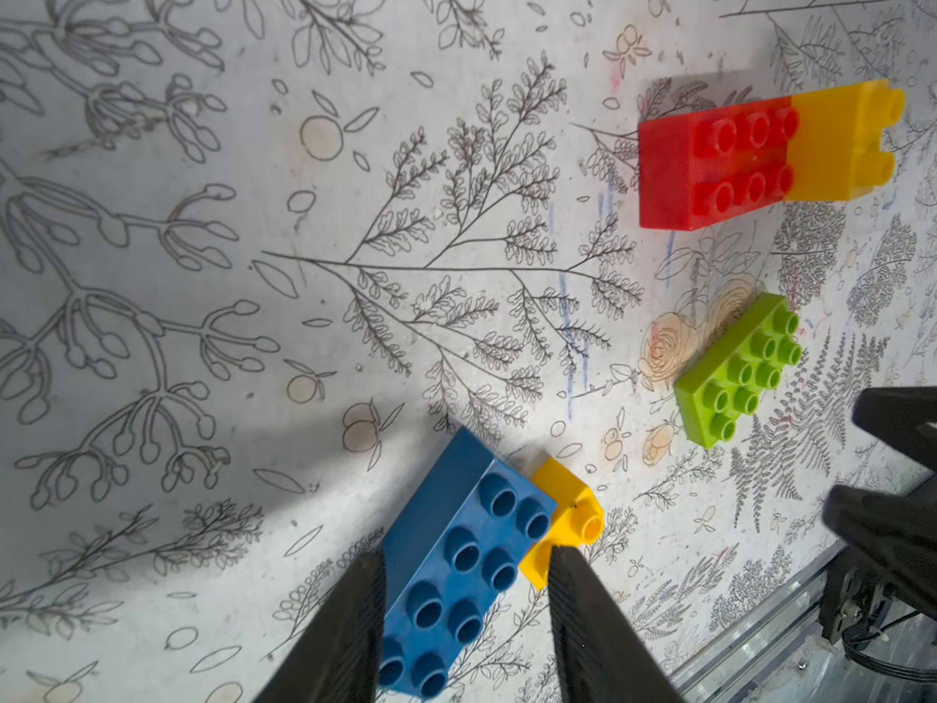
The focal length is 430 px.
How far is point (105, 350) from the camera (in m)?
0.085
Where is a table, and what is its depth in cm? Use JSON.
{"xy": [173, 269], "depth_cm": 8.8}
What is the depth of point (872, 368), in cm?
26.6
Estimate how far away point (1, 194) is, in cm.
7.4
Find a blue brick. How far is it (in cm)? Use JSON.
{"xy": [464, 589], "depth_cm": 11.9}
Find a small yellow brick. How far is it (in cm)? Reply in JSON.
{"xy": [567, 519], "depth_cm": 13.3}
